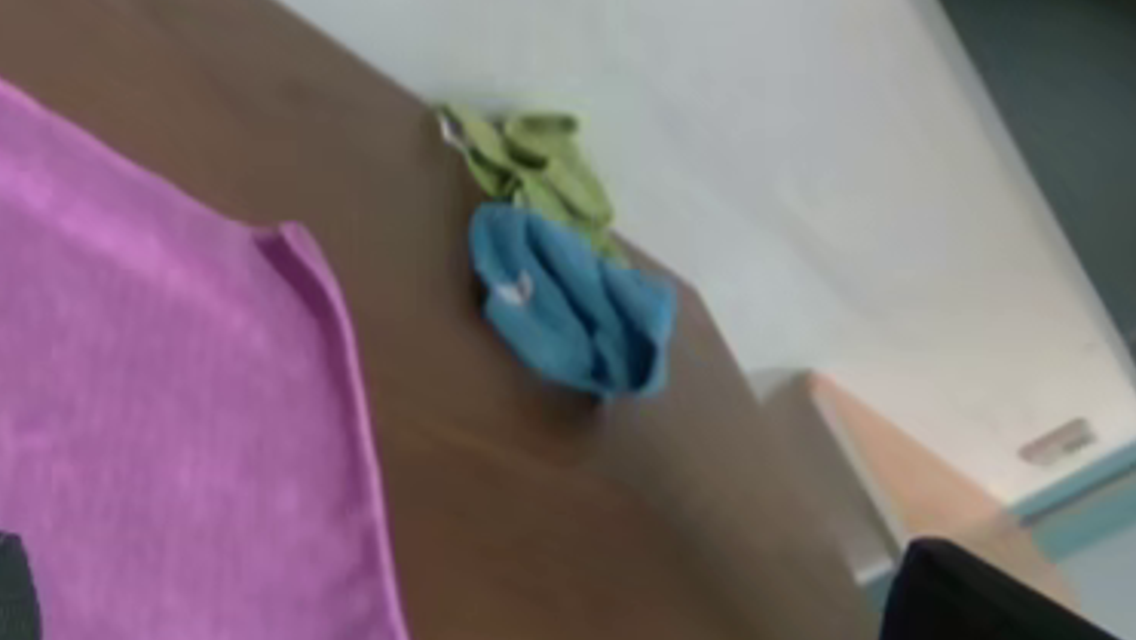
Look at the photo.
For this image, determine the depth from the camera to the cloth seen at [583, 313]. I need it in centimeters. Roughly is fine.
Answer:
71
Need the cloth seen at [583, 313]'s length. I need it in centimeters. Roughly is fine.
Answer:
16
